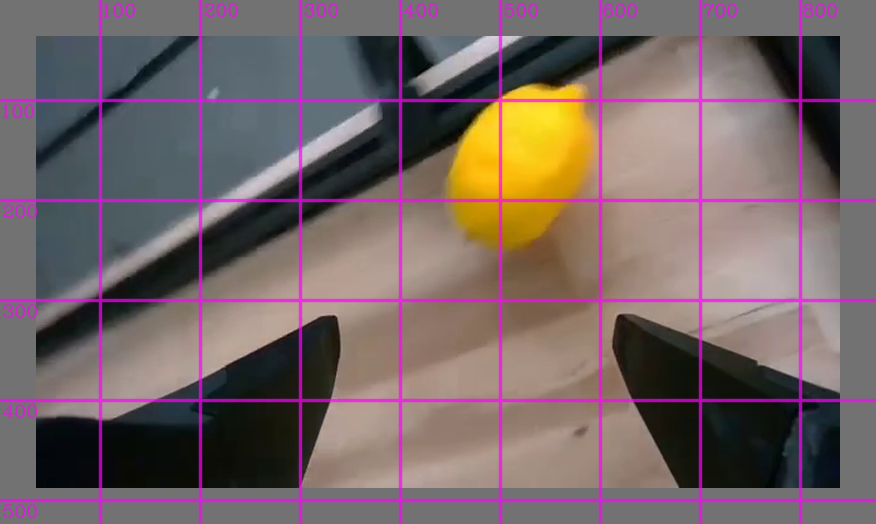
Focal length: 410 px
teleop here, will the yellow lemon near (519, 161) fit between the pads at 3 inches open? yes
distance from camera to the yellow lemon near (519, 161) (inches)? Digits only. 5.8
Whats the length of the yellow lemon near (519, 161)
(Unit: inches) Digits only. 2.7
